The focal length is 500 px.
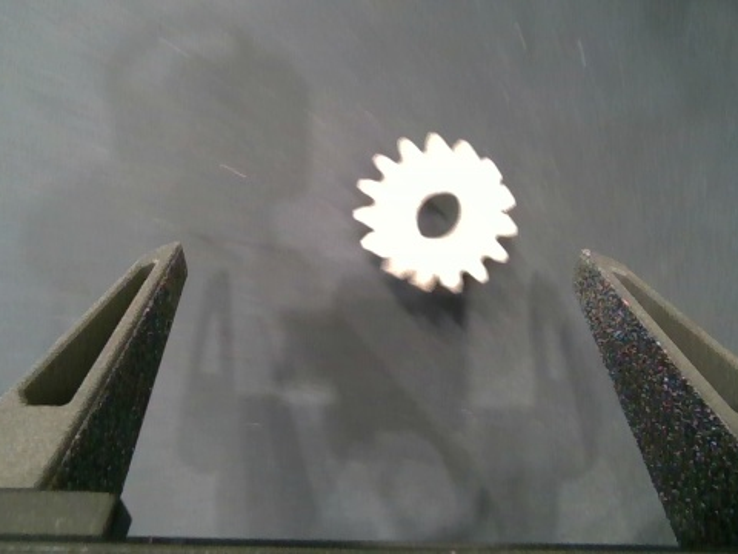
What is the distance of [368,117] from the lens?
16.3 centimetres

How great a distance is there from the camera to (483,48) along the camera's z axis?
0.544 feet

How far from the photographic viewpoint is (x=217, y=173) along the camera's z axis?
16.0 cm

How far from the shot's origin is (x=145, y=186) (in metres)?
0.158

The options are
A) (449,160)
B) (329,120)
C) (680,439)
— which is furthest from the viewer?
(329,120)

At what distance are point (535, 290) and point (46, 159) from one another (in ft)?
0.543

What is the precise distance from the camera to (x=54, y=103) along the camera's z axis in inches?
6.18

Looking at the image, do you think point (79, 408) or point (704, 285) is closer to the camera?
point (79, 408)

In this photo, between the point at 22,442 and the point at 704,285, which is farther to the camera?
the point at 704,285

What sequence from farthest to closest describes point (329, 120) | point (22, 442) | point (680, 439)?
1. point (329, 120)
2. point (680, 439)
3. point (22, 442)

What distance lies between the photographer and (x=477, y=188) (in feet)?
0.465

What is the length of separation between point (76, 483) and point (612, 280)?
108 millimetres

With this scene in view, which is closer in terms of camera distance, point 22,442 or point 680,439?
point 22,442

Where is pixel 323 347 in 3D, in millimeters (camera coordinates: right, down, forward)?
(-15, 23, 161)

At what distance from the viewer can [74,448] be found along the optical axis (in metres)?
0.068

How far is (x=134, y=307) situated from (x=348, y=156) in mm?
90

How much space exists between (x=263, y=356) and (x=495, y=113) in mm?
109

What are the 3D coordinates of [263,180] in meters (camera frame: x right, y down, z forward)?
(-0.034, -0.031, 0.160)

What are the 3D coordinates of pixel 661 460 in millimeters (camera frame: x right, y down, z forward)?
(53, 34, 94)

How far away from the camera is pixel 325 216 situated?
0.161m

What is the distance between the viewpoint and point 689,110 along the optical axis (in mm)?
170

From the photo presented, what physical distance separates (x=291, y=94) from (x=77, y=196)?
0.254 ft

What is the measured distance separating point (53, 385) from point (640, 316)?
0.352 feet
